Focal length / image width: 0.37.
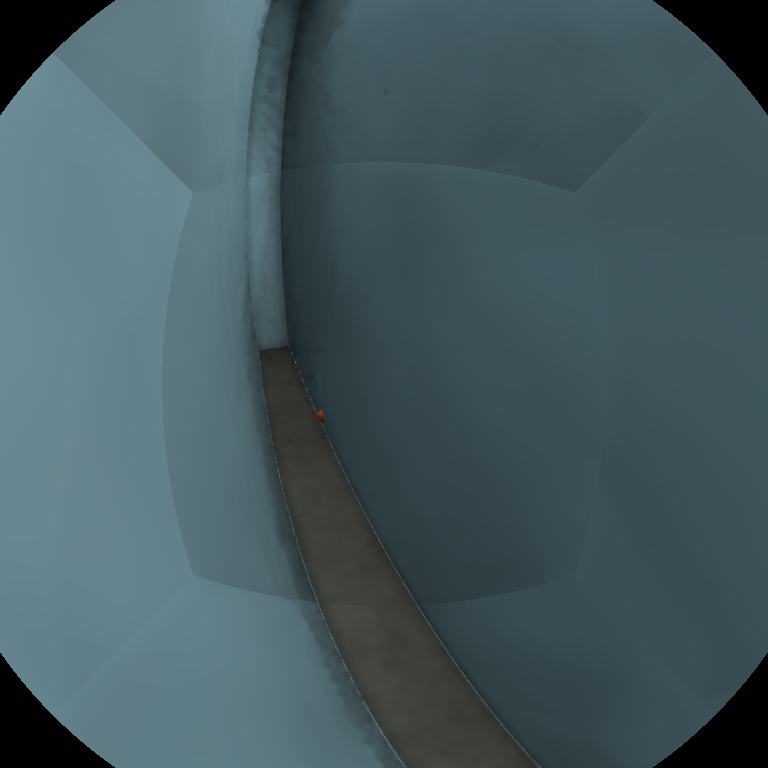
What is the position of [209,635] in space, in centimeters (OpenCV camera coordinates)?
(-4.6, 6.6, 4.3)

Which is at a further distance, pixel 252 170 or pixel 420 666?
pixel 252 170

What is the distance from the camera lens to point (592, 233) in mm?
111

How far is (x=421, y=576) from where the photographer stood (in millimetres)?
432

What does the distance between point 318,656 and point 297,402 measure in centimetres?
105.5

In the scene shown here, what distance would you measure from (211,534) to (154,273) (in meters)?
0.096

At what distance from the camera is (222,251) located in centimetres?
26.2

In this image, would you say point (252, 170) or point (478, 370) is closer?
point (478, 370)

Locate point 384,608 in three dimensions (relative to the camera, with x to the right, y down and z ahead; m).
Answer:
(0.001, 0.486, 0.477)

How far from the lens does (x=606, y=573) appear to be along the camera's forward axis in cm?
12.1

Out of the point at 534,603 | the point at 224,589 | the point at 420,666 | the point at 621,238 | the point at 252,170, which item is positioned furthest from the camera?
the point at 252,170

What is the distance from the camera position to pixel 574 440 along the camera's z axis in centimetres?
15.1

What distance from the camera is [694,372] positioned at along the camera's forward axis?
7.5 centimetres

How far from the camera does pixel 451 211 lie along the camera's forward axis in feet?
0.689

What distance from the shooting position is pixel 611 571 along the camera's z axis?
0.387ft

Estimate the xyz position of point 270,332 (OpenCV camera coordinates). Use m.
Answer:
(-0.702, -0.319, 1.633)

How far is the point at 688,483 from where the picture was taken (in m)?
0.077

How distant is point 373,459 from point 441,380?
311 millimetres

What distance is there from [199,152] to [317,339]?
716 mm

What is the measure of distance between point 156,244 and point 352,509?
29.94 inches

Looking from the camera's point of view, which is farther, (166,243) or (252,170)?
(252,170)

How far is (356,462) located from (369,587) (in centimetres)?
30.8

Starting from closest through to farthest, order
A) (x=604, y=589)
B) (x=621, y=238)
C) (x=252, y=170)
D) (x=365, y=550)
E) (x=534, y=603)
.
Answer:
1. (x=621, y=238)
2. (x=604, y=589)
3. (x=534, y=603)
4. (x=365, y=550)
5. (x=252, y=170)
